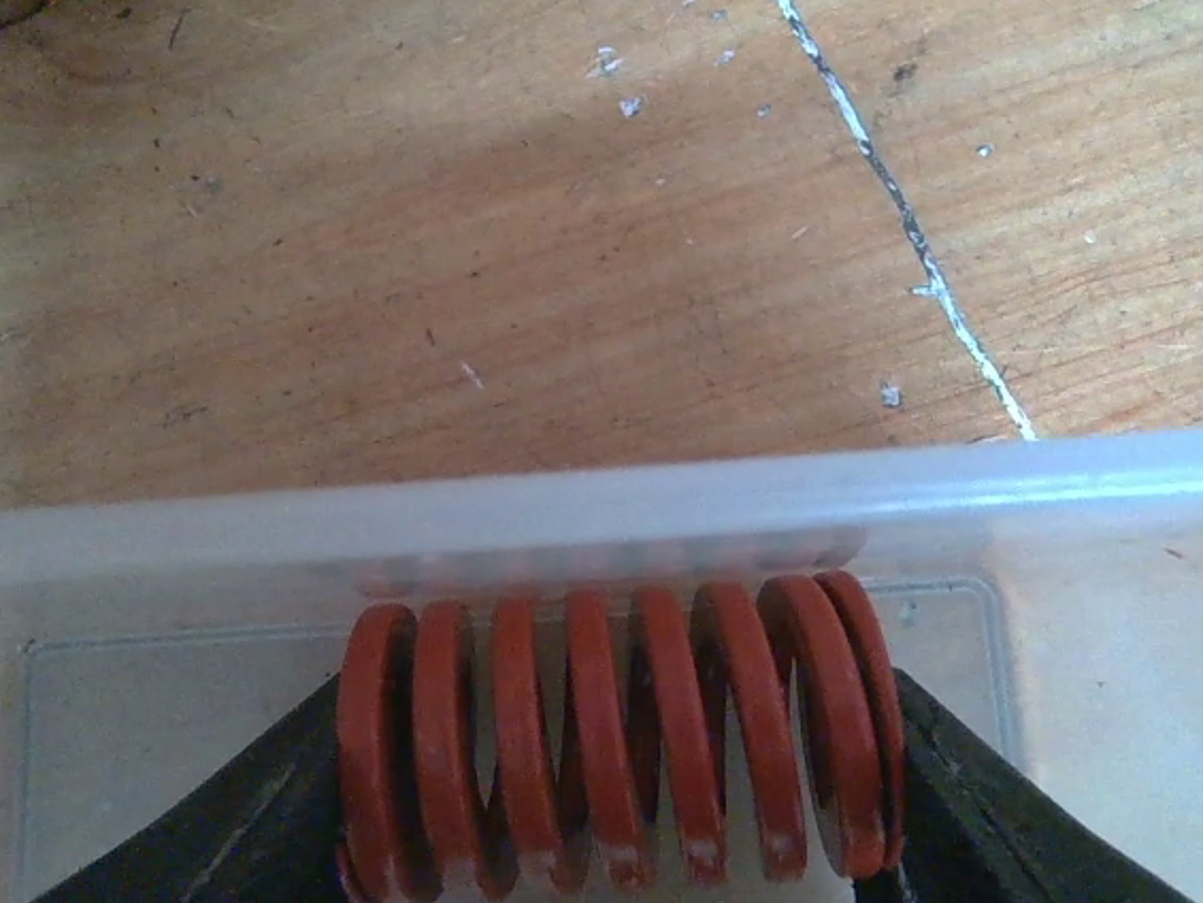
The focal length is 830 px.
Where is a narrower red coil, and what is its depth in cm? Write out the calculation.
Location: (422, 835)
Edge pixels: (341, 759), (899, 721)
Apparent span = sqrt((899 - 341)**2 + (759 - 721)**2) = 559 px
Physical span ~ 4.9 cm
Distance = focal length * physical span / apparent span = 830 * 4.9 / 559 = 7.3 cm
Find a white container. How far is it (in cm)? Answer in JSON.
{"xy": [1080, 590], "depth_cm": 10.6}
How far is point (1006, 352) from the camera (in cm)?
11.1
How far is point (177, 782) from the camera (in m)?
0.104
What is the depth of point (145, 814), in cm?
10.3
